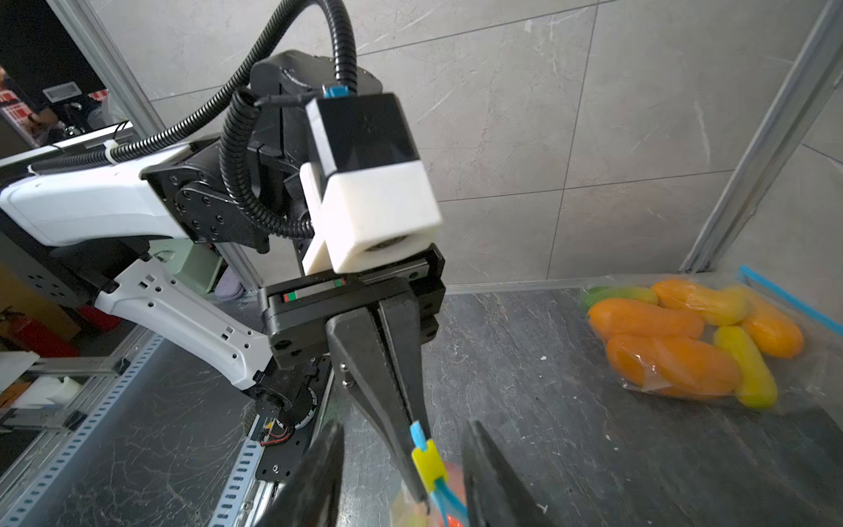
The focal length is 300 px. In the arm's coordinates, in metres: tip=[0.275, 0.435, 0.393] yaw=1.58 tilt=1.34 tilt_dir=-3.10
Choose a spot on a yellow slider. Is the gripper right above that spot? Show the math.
Yellow slider: at (428, 460)
Going straight down, the gripper lands at: (418, 468)
Gap right in the image ≈ 0.004 m
Gap up in the image ≈ 0.003 m
Image right, in the arm's axes = (cos(yaw), sin(yaw)) = (cos(1.58), sin(1.58)) = (-0.009, 1.000)
Image up, in the arm's axes = (-sin(yaw), cos(yaw)) = (-1.000, -0.009)
Move = gap right · image right + gap up · image up = 0.004 · (-0.009, 1.000) + 0.003 · (-1.000, -0.009) = (-0.003, 0.004) m
Target = tip + move = (0.275, 0.435) + (-0.003, 0.004) = (0.272, 0.439) m
Distance to move = √((-0.003)² + 0.004²) = 0.005 m
Lined up (within 0.02 m)? 0.005 < 0.02, so yes
